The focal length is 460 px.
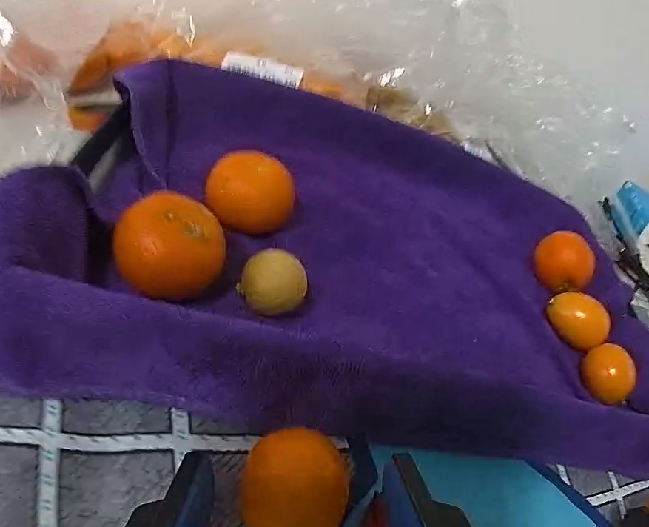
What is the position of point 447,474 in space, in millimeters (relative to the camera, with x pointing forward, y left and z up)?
(153, -47, -77)

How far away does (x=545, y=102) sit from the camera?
0.369 meters

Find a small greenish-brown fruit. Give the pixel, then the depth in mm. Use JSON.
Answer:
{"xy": [273, 282], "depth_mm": 162}

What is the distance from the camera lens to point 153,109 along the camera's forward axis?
22.1 centimetres

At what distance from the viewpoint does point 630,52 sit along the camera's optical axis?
1.342ft

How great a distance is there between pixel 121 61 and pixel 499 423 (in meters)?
0.323

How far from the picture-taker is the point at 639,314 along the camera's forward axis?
321 millimetres

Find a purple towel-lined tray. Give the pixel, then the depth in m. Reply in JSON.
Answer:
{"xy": [382, 309], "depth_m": 0.198}

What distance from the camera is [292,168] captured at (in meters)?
0.260

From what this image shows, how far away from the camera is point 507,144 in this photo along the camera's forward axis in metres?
0.346

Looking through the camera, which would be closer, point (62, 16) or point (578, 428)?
point (578, 428)

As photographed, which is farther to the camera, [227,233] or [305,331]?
[227,233]

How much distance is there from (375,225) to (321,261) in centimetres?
5.3

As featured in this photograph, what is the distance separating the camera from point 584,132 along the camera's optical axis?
15.15 inches

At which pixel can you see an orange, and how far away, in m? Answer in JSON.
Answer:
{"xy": [294, 489], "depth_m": 0.105}

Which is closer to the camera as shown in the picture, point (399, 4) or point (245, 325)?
point (245, 325)

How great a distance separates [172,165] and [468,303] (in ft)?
0.545

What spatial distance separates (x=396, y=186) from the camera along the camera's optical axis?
0.948 feet

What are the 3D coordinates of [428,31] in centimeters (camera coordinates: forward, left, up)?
(35.7, -9.1, 20.7)

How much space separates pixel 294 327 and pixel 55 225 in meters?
0.095
